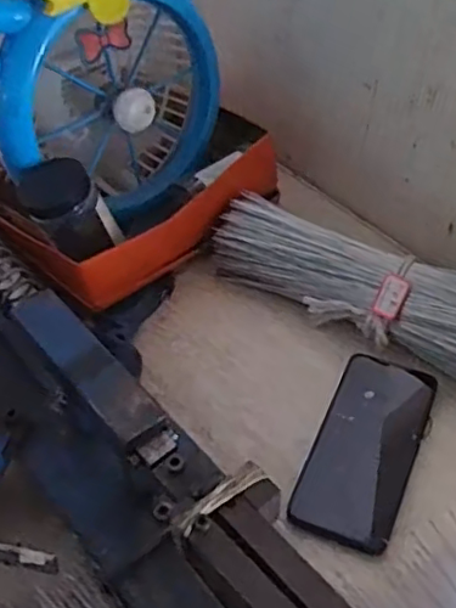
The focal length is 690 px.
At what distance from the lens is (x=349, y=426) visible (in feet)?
1.801

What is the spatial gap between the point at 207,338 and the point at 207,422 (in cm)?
8.7

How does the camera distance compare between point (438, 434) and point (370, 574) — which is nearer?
point (370, 574)

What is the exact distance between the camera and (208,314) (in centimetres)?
64.3

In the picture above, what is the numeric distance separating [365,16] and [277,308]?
0.870 ft

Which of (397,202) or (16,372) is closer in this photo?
(16,372)

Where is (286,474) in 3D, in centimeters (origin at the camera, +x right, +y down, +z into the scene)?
(4.5, 13.0, 52.7)

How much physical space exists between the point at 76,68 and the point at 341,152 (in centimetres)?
26.5

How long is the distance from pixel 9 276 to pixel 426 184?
37.6cm

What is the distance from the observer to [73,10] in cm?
53.7

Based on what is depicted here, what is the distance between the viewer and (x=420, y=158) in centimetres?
62.2

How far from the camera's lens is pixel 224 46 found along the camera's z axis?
747mm

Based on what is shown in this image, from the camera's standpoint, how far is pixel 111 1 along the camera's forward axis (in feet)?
1.813

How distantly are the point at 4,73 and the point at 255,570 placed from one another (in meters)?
0.422

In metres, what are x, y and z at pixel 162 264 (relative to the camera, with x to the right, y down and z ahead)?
(-0.059, -0.036, 0.638)

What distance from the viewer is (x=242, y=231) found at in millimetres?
642

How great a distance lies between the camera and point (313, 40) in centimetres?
65.4

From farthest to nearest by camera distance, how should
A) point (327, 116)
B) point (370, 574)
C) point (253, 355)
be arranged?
1. point (327, 116)
2. point (253, 355)
3. point (370, 574)

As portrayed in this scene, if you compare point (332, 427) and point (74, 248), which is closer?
point (332, 427)

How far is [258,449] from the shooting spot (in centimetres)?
54.7

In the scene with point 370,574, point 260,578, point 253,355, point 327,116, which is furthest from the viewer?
point 327,116

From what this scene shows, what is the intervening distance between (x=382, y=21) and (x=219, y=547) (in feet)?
1.481

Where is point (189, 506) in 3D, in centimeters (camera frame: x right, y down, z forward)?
(-1.9, 10.2, 35.0)
